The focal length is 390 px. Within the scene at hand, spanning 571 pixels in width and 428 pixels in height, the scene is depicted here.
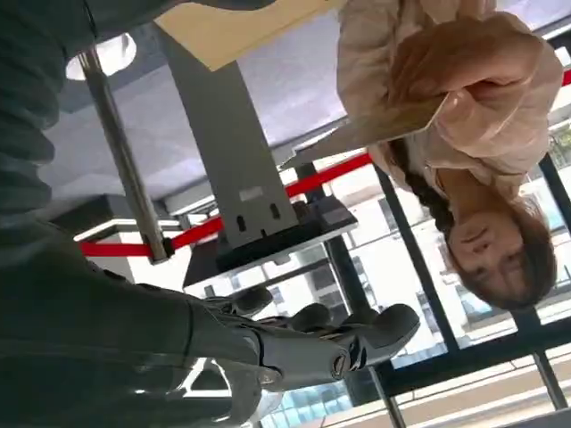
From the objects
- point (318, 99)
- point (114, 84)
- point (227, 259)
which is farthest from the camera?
point (318, 99)

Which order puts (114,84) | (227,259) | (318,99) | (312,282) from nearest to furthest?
1. (227,259)
2. (114,84)
3. (318,99)
4. (312,282)

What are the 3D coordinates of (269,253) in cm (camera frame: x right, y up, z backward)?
(-4.0, -10.8, -105.1)

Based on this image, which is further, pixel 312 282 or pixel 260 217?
pixel 312 282

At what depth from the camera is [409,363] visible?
3319mm

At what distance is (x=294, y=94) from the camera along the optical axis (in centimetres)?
257.2

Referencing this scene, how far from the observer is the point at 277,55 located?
2.067m

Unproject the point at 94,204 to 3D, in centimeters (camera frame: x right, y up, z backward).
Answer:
(-147.2, 7.2, -307.4)

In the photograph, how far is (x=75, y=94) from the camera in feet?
5.667

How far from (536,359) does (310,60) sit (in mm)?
2959

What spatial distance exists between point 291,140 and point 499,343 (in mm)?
2425

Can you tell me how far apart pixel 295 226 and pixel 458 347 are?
277.4 centimetres

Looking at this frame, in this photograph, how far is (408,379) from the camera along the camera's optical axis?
10.781 ft

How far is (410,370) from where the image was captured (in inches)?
129.72

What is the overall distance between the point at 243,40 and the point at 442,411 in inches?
142.76

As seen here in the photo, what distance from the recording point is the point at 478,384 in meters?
3.175

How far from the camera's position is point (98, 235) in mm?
3093

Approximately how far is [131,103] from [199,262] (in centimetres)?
118.7

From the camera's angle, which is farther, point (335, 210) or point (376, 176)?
point (376, 176)

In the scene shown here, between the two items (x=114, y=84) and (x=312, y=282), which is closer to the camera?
(x=114, y=84)

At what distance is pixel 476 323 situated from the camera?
10.363ft

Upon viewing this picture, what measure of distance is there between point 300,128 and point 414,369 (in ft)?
7.539

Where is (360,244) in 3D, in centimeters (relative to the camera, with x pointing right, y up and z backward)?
(71.2, -28.9, -358.9)
